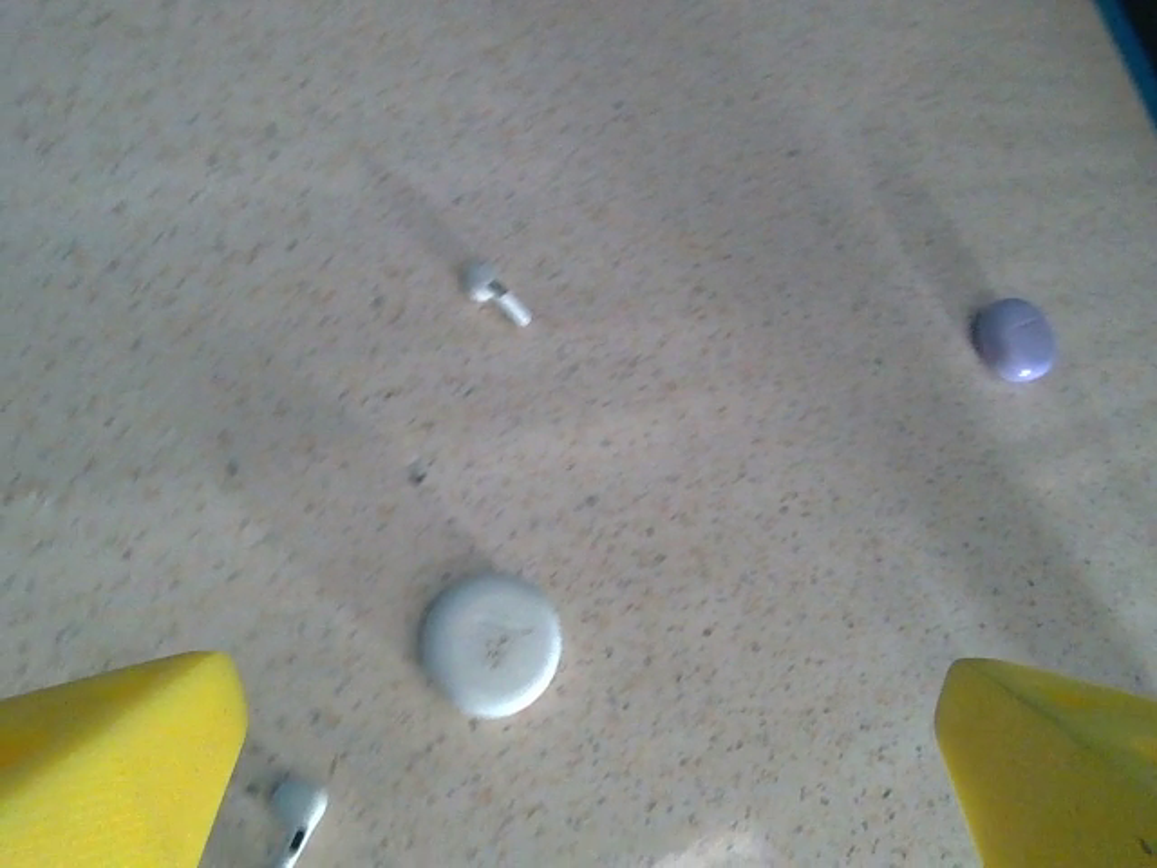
the case broader than 3 cm
Yes or no?
yes
Give me the range from the camera to the case. Tell me briefly.
Maybe 24.2 cm.
